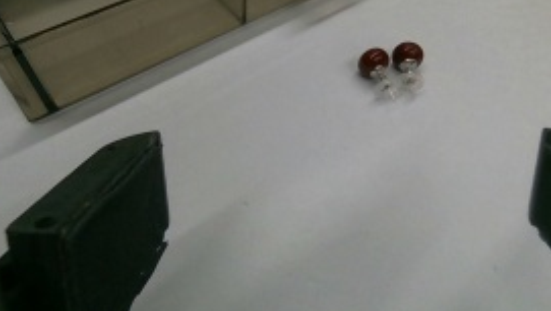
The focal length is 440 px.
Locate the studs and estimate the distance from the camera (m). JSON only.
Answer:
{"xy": [409, 53], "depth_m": 0.156}

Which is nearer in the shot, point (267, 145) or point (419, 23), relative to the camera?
point (267, 145)

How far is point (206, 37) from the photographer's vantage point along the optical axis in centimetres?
16.0

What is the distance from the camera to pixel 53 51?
12.2 centimetres

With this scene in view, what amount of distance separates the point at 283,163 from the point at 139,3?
0.064 metres

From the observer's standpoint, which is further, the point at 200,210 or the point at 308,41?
the point at 308,41

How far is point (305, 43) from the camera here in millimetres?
166

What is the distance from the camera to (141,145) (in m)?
0.081

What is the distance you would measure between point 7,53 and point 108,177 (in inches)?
2.70

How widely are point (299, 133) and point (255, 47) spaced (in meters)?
0.041

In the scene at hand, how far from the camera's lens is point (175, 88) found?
15.1cm

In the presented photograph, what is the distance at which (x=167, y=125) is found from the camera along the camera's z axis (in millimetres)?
143

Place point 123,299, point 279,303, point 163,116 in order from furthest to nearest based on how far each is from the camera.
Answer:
1. point 163,116
2. point 279,303
3. point 123,299

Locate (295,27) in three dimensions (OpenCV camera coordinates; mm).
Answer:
(8, -50, 170)

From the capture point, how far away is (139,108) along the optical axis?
0.146 metres

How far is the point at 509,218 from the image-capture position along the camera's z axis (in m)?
0.131

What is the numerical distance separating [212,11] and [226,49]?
0.052 feet

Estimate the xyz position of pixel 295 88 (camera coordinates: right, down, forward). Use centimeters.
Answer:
(0.7, -2.4, 15.4)
